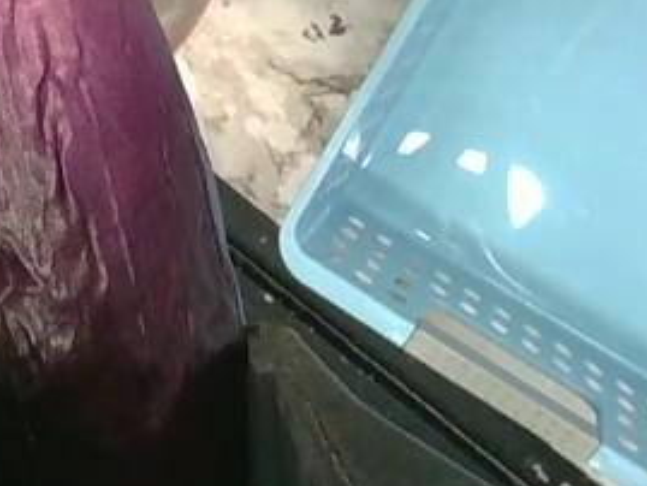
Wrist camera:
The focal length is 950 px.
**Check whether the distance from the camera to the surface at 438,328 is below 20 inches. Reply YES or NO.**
YES

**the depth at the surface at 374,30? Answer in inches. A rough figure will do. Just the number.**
17

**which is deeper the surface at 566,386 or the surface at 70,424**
surface at 566,386

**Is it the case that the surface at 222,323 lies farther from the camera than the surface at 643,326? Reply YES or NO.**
NO

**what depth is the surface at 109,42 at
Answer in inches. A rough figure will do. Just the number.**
5

